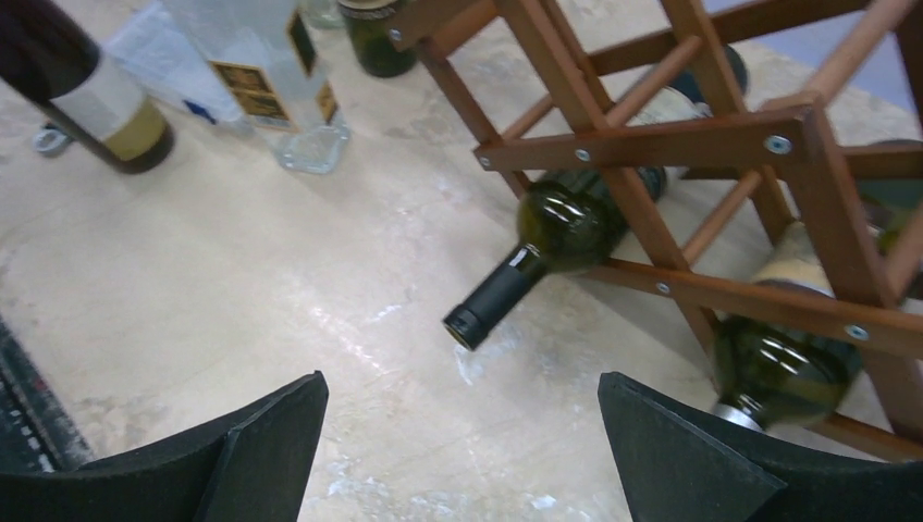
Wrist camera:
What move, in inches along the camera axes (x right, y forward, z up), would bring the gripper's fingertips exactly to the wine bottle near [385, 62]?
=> (-3.4, 13.6, 9.8)
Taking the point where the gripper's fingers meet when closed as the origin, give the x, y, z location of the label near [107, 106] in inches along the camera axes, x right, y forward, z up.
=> (-12.5, 10.4, 7.0)
